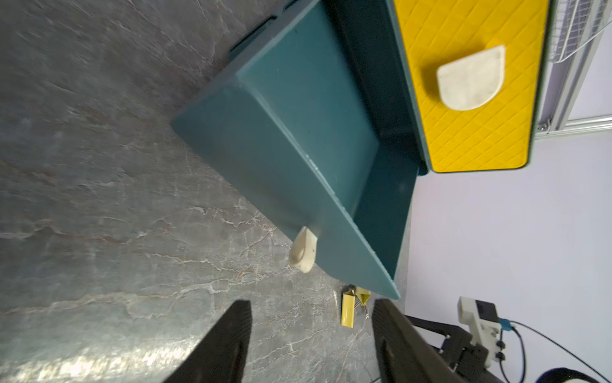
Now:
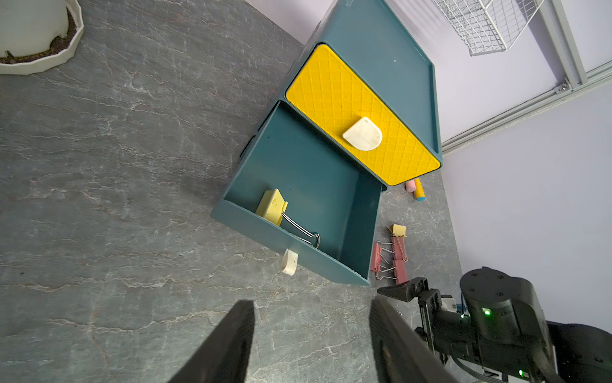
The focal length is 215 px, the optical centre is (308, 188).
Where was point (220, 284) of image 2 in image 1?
[158, 250]
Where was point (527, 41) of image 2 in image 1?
hidden
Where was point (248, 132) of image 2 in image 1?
[247, 23]
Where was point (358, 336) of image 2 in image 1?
[321, 330]
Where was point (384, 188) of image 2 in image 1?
[423, 172]
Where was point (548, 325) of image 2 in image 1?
moved
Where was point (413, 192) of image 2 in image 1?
hidden
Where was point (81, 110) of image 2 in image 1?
out of view
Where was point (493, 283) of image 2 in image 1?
moved
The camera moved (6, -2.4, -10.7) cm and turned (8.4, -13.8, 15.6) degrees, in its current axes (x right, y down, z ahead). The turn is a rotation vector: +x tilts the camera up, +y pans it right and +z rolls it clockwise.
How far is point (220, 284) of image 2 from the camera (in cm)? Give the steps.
Match in image 1: (158, 250)
Lens distortion: small, but non-square pixels can throw off triangulation
Depth ≈ 27.9 cm
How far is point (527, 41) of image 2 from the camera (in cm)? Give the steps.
Match in image 1: hidden, so can't triangulate
Depth ≈ 54.6 cm
